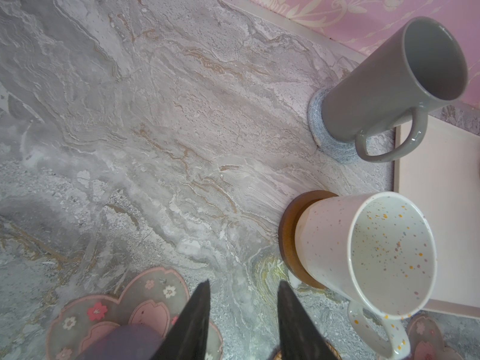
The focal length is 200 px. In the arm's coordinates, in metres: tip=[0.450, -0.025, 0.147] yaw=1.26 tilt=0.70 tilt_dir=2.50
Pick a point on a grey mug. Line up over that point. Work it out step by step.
Grey mug: pixel (395, 87)
Spot straight below the gripper: (209, 250)
Error right in the image ≈ 0.153 m
Error up in the image ≈ 0.142 m
Image right, in the arm's axes = (cos(yaw), sin(yaw)) = (cos(1.26), sin(1.26)) = (0.306, 0.952)
Image up, in the arm's axes = (-sin(yaw), cos(yaw)) = (-0.952, 0.306)
Move = error right × image right + error up × image up = 0.153 × (0.306, 0.952) + 0.142 × (-0.952, 0.306) = (-0.088, 0.189) m
Target = tip + move = (0.450, -0.025) + (-0.088, 0.189) = (0.362, 0.164) m
Distance to move = √((-0.088)² + 0.189²) = 0.208 m
Lined up before moving (within 0.02 m)? 0.208 ≥ 0.02, so no
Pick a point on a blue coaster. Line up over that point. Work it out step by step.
Blue coaster: pixel (317, 124)
Spot straight below the gripper: (209, 250)
Error right in the image ≈ 0.140 m
Error up in the image ≈ 0.149 m
Image right, in the arm's axes = (cos(yaw), sin(yaw)) = (cos(1.26), sin(1.26)) = (0.306, 0.952)
Image up, in the arm's axes = (-sin(yaw), cos(yaw)) = (-0.952, 0.306)
Move = error right × image right + error up × image up = 0.140 × (0.306, 0.952) + 0.149 × (-0.952, 0.306) = (-0.099, 0.179) m
Target = tip + move = (0.450, -0.025) + (-0.099, 0.179) = (0.351, 0.154) m
Distance to move = √((-0.099)² + 0.179²) = 0.205 m
Lined up before moving (within 0.02 m)? 0.205 ≥ 0.02, so no
